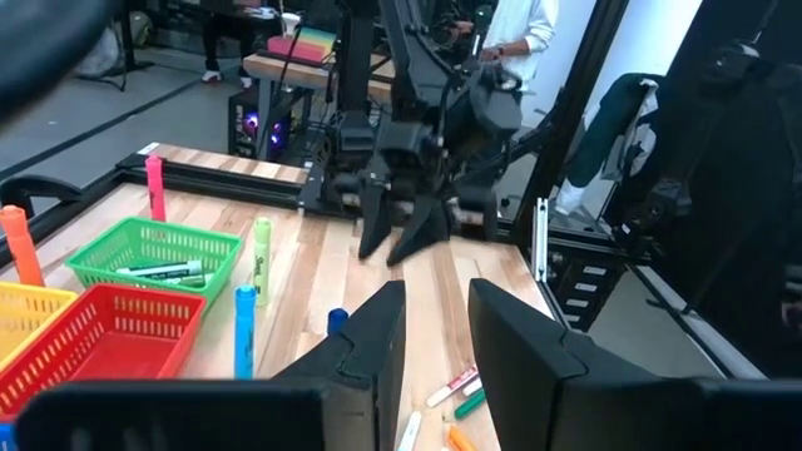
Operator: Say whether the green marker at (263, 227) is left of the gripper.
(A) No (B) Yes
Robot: (B) Yes
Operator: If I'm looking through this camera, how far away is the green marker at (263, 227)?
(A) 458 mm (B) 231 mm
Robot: (A) 458 mm
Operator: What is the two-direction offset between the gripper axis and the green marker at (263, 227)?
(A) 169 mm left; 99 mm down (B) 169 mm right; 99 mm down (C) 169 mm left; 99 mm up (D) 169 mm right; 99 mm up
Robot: (A) 169 mm left; 99 mm down
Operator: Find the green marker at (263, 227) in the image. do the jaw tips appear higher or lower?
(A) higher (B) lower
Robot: (B) lower
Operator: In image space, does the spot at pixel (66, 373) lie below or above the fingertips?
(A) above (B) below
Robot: (B) below
